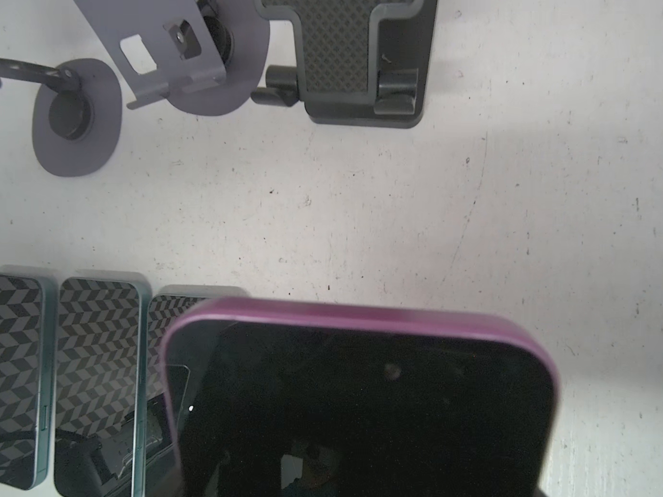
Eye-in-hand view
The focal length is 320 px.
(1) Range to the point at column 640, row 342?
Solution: The scene depth at the point at column 640, row 342 is 5.9 in.
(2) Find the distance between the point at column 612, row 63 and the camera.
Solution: In camera coordinates, the point at column 612, row 63 has a depth of 6.5 in.
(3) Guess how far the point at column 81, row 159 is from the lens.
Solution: In camera coordinates, the point at column 81, row 159 has a depth of 9.7 in.
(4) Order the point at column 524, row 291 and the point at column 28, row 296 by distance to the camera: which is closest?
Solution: Between the point at column 524, row 291 and the point at column 28, row 296, the one more in the foreground is the point at column 524, row 291.
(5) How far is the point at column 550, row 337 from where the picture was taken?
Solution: The distance between the camera and the point at column 550, row 337 comes out to 6.3 in.
